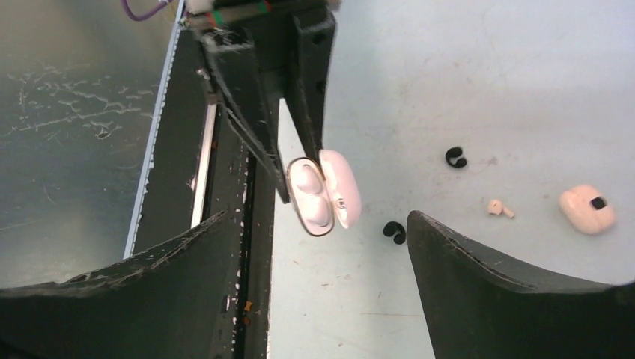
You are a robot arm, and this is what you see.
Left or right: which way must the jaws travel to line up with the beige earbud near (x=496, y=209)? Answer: Easy: right.
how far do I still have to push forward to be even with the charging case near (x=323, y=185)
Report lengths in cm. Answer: Looks like 4.9 centimetres.
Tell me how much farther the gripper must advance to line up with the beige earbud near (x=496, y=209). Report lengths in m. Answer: Close to 0.123 metres.
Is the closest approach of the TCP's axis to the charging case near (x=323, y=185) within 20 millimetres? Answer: no
